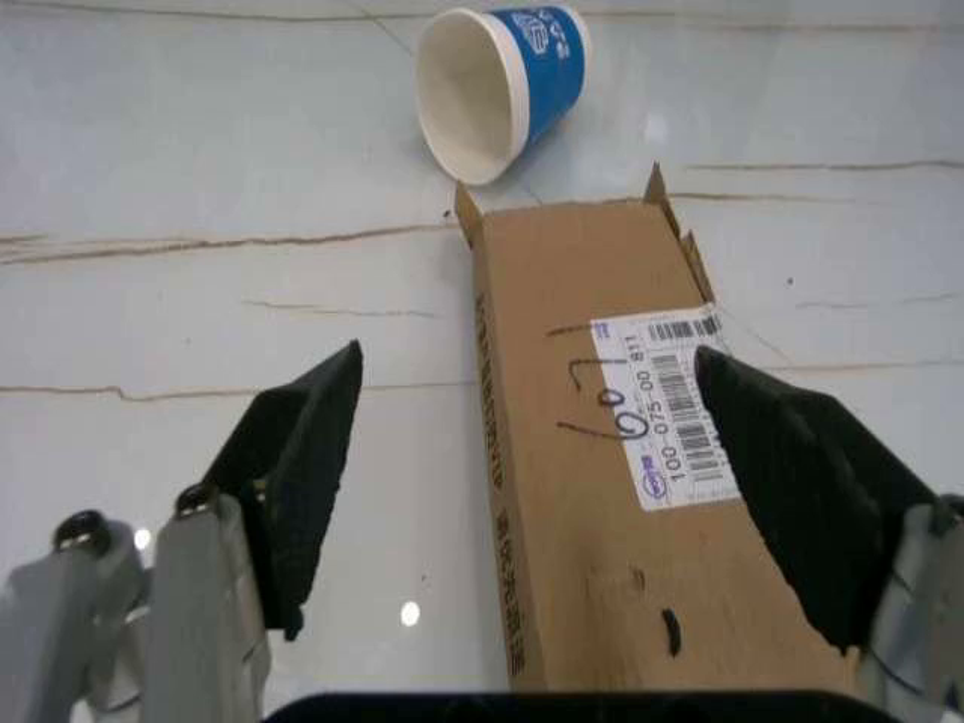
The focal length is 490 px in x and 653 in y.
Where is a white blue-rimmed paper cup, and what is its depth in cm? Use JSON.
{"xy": [500, 71], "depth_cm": 29.9}
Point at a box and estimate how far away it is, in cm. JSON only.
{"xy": [594, 565], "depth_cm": 15.1}
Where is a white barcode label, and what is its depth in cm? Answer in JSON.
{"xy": [643, 338], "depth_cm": 20.3}
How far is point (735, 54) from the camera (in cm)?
43.4
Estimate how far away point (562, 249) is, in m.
0.23
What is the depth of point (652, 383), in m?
0.19
